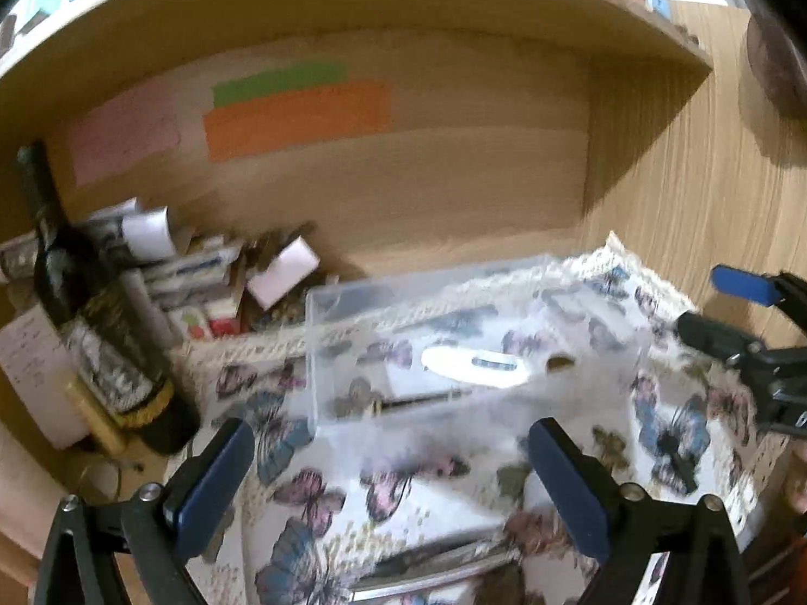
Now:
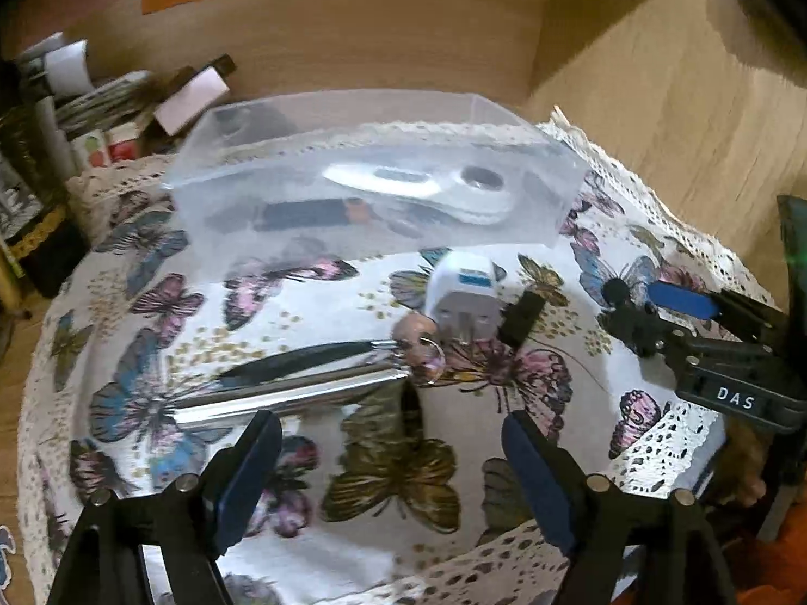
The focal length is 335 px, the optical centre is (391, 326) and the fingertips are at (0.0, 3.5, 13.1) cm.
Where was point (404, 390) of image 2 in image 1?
[514, 566]
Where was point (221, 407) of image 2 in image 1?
[385, 588]
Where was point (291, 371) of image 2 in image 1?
[431, 557]
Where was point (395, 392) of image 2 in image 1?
[507, 566]
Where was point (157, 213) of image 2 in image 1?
[270, 394]
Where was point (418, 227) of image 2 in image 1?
[513, 414]
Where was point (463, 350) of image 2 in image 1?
[552, 528]
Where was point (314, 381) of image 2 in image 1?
[452, 567]
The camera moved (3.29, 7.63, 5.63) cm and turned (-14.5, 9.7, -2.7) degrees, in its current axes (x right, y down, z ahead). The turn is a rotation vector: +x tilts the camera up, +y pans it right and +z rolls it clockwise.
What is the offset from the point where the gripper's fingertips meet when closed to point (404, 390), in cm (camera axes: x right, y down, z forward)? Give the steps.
Same point in image 1: (514, 566)
Lens distortion: too large to triangulate
Estimated depth ≈ 13.8 cm
Right of the camera = (x - centre x) * depth / focal length = (404 - 391) * 13.8 / 335 = 0.5 cm
Down from the camera = (y - centre y) * depth / focal length = (390 - 326) * 13.8 / 335 = 2.6 cm
Offset = (right, down, depth) - fingertips = (0.5, 2.6, 13.8) - (0.0, 3.5, 13.1) = (0.5, -0.9, 0.7) cm
Between the fingers? maybe
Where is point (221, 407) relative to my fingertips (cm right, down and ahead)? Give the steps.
Same point in image 1: (385, 588)
Lens distortion: too large to triangulate
Estimated depth ≈ 12.4 cm
Right of the camera ≈ -7.1 cm
Down from the camera ≈ 3.4 cm
Offset = (right, down, depth) - fingertips = (-7.1, 3.4, 12.4) - (0.0, 3.5, 13.1) = (-7.1, -0.1, -0.7) cm
Between the fingers? no
